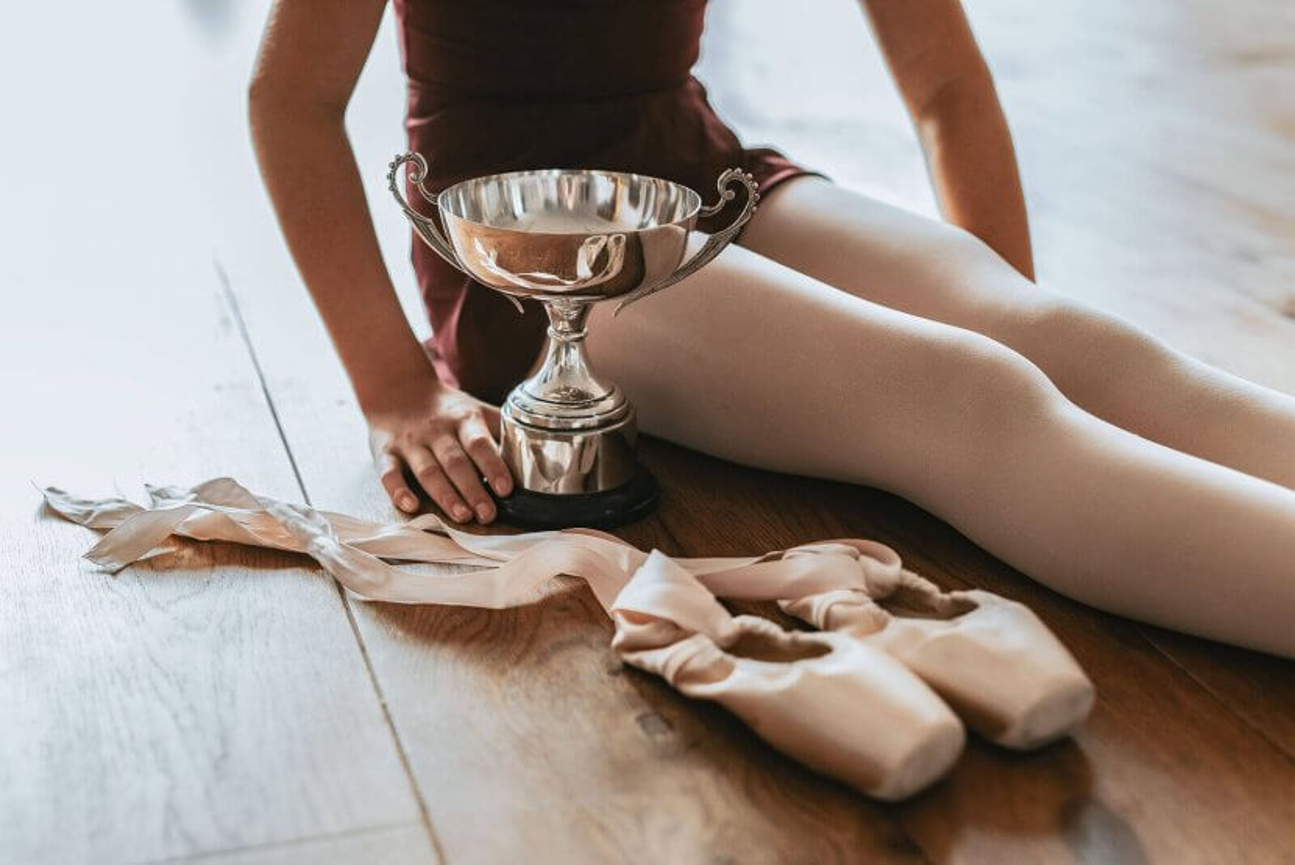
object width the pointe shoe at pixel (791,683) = 0.2 ft
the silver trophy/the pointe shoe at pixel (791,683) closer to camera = the pointe shoe
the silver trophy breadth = 0.7 ft
